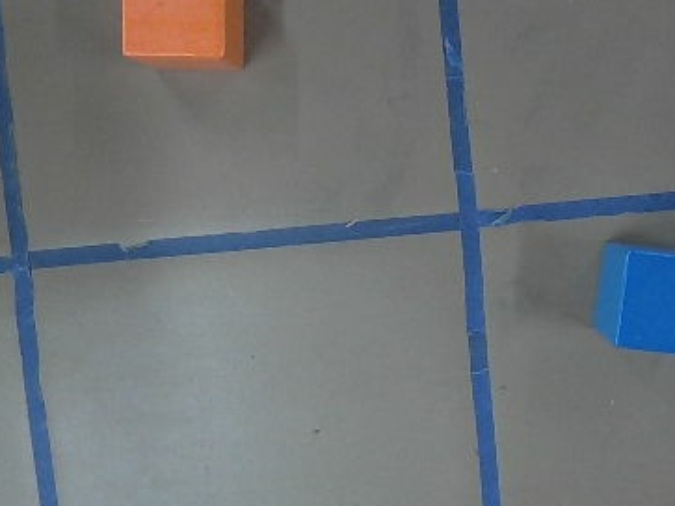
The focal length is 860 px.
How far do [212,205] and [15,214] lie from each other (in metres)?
0.107

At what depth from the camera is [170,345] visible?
19.01 inches

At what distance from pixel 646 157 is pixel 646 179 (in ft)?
0.039

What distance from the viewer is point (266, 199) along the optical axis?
1.548 feet

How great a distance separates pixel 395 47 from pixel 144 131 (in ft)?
0.465

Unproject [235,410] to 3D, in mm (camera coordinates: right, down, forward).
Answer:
(-56, 87, 483)

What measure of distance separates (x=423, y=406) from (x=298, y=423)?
6.9cm

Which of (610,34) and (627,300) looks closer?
(627,300)

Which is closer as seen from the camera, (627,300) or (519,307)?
(627,300)

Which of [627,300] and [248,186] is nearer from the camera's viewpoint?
[627,300]

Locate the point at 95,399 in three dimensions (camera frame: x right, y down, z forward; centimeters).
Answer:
(-13.2, 8.0, 48.9)

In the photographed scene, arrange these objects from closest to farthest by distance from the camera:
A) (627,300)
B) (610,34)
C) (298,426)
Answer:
(627,300), (610,34), (298,426)

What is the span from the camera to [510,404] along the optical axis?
1.544ft

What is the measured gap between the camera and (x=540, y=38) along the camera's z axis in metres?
0.452

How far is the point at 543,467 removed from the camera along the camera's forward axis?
472mm

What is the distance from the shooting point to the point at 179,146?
0.473m

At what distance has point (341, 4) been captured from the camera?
46.0 centimetres

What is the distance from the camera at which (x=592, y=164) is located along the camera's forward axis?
1.495ft

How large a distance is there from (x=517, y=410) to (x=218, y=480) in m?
0.170

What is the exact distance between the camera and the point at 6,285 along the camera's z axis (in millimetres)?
487

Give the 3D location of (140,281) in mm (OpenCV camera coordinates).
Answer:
(-107, 16, 481)

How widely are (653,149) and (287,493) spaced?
0.903ft

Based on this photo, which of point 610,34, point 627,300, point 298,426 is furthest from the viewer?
point 298,426
